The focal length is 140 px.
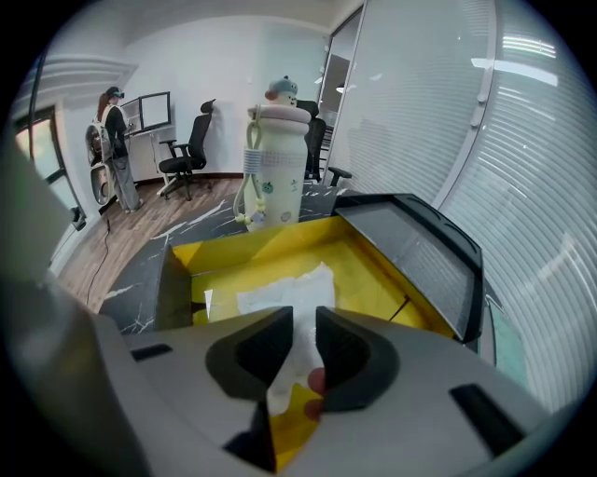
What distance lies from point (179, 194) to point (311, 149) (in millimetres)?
1885

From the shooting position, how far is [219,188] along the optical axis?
6.019 ft

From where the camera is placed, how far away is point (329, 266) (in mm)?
176

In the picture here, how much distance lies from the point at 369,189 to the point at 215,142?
2.250 metres

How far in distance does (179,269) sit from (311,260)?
0.152 m

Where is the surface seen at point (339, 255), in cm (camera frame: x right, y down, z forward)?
(5.2, 2.7, 19.2)

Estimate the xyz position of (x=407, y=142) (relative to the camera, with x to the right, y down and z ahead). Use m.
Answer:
(0.481, -0.433, 0.478)

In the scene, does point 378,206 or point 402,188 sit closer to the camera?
point 378,206

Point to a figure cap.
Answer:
[282, 90]

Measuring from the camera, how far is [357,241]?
0.215 m

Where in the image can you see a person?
[118,150]

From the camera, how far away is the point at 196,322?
107 millimetres

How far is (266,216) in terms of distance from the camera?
16.6 cm

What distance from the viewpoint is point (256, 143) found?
0.367 feet

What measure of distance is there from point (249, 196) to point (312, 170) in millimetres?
1101

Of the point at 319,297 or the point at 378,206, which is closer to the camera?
the point at 319,297

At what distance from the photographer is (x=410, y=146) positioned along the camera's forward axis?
466 millimetres

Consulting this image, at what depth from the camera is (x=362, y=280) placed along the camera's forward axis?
0.546 ft

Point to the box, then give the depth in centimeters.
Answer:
(234, 252), 14.6 centimeters

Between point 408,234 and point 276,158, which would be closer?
point 276,158
